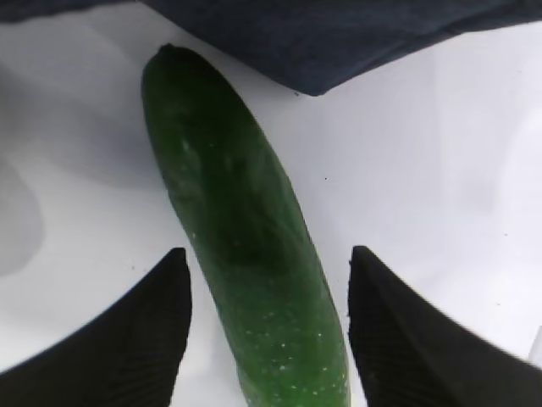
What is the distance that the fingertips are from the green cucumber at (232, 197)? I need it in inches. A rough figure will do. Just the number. 1
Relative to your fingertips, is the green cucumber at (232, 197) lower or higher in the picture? higher
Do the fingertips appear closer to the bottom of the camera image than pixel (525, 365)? no
